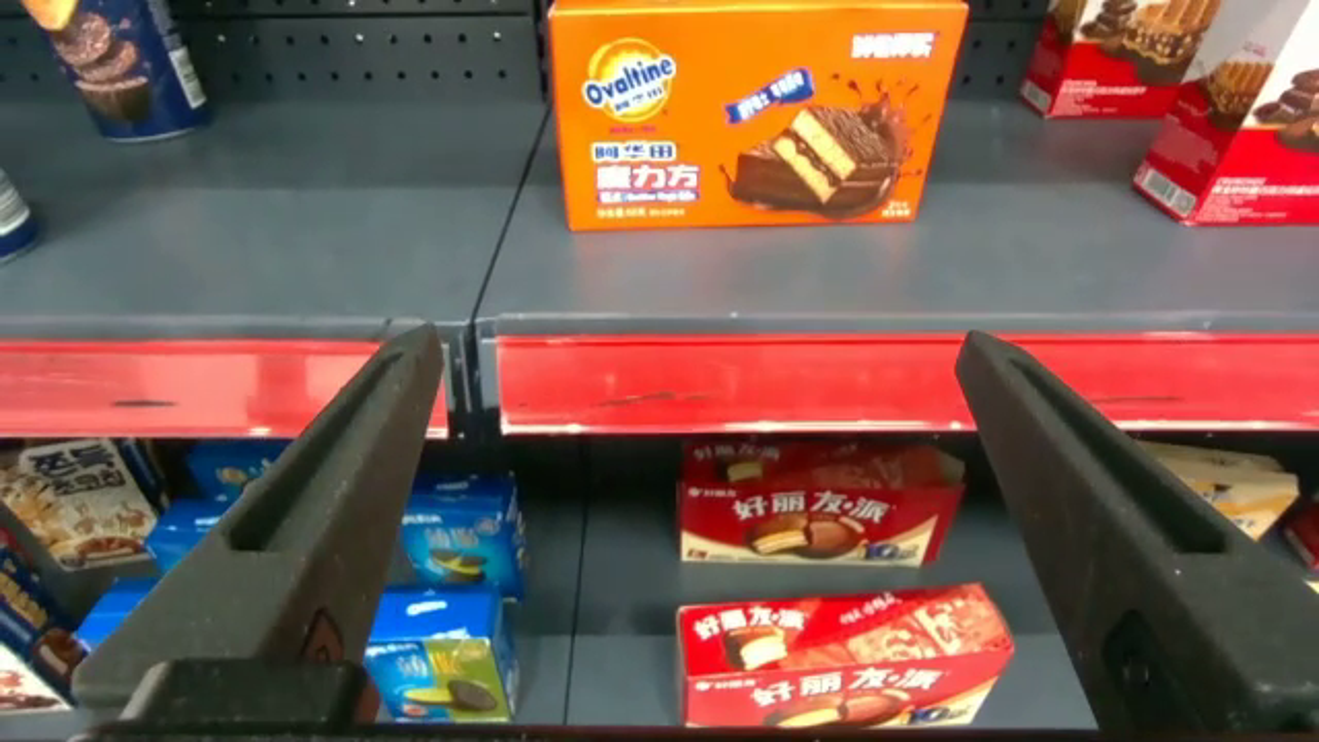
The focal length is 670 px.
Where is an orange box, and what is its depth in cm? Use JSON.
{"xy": [749, 110], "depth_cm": 31.5}
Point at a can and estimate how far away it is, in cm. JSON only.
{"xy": [116, 42], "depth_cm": 40.7}
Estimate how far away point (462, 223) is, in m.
0.355
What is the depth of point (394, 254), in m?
0.328
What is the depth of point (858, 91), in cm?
31.6
